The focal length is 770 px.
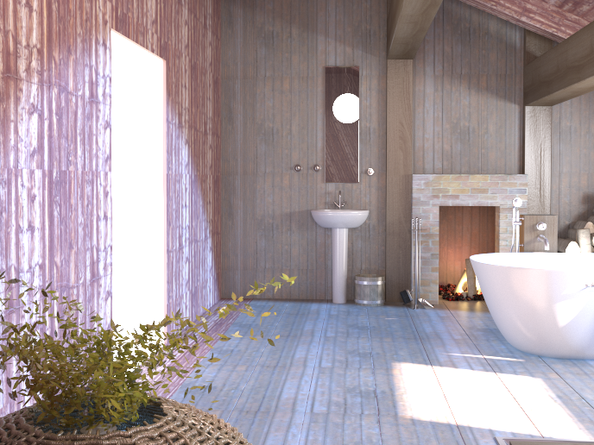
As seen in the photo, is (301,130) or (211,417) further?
(301,130)

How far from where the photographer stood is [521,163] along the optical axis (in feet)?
25.5

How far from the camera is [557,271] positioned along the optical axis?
16.8 feet

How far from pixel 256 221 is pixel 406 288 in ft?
5.53

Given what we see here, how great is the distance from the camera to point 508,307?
5.39m

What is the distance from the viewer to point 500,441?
12.0 ft

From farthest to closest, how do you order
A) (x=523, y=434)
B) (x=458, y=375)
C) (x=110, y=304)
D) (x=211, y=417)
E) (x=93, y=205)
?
(x=458, y=375) > (x=110, y=304) > (x=93, y=205) > (x=523, y=434) > (x=211, y=417)

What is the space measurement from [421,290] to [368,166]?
1.37 meters

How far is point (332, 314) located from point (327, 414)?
9.93 ft

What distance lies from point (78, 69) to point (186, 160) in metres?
2.45

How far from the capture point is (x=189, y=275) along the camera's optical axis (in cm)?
659

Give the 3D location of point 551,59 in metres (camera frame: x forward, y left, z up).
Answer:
(6.63, -2.19, 1.41)

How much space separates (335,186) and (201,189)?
1.55 metres

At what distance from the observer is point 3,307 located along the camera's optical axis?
3.18 meters

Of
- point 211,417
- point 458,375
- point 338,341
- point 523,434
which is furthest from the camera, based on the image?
point 338,341

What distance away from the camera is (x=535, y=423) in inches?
156

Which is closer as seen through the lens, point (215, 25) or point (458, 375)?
point (458, 375)

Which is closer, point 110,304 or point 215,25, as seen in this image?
point 110,304

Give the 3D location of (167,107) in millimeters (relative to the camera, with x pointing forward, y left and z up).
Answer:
(5812, 987, 881)

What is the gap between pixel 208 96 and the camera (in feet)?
24.0

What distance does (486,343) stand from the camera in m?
5.87

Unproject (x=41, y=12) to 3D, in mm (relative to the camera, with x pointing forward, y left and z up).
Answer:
(3513, 1191, 978)

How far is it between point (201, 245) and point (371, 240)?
186 centimetres
